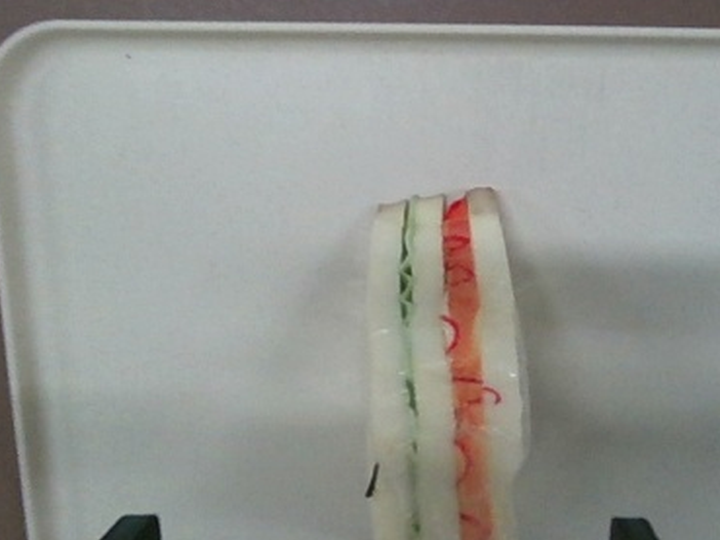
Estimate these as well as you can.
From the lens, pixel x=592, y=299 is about two hundred ninety millimetres away.
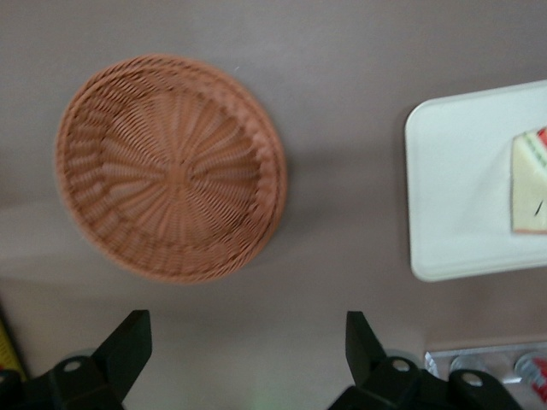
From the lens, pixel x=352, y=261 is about five hundred ten millimetres away.
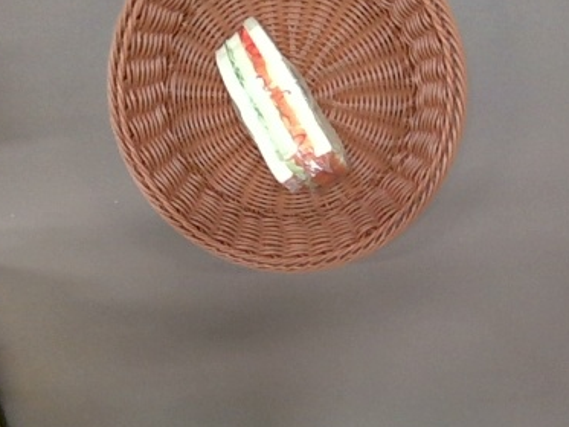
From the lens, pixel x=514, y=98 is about five hundred thirty-seven millimetres away.
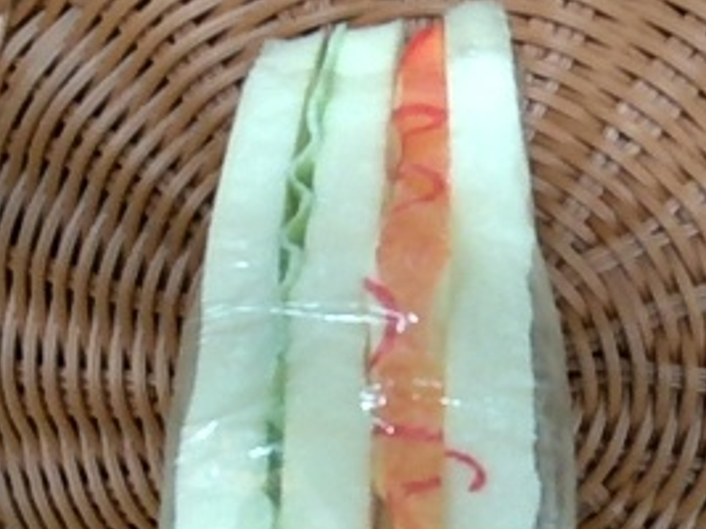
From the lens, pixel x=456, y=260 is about one hundred forty-nine millimetres away.
